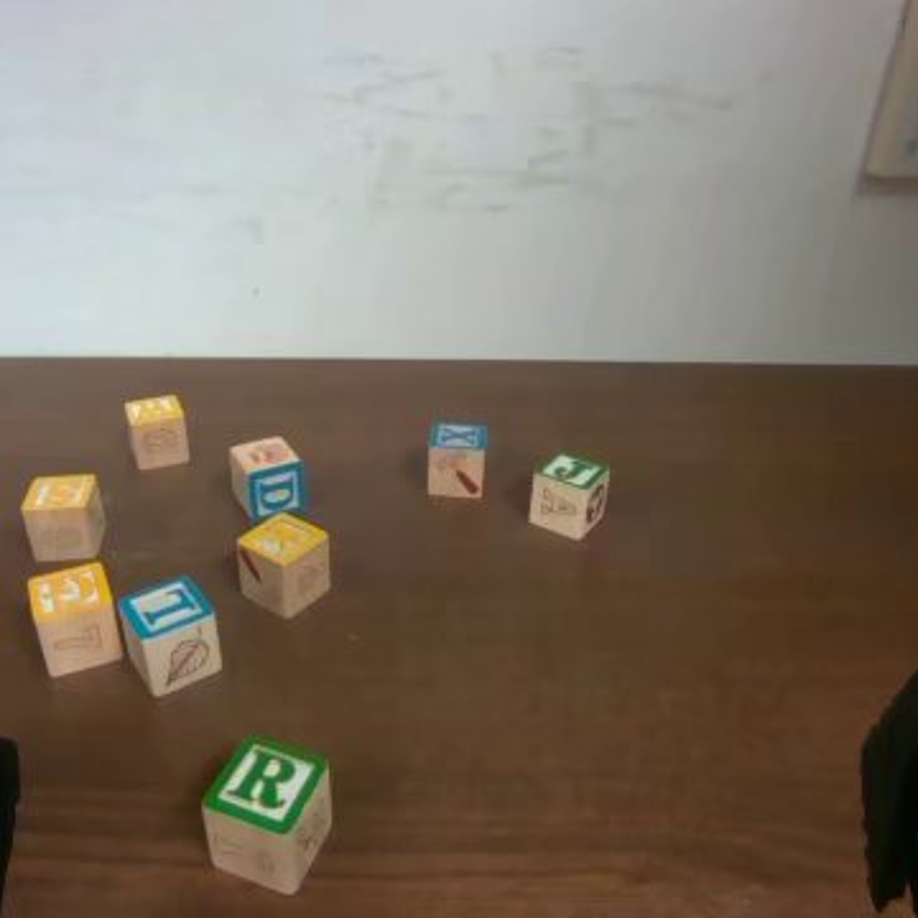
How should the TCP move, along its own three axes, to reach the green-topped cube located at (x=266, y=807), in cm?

The hand-frame displacement from the fingertips to the green-topped cube located at (x=266, y=807) is 4.1 cm left, 12.9 cm down and 11.1 cm forward.

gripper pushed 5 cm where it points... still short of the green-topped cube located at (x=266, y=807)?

Yes

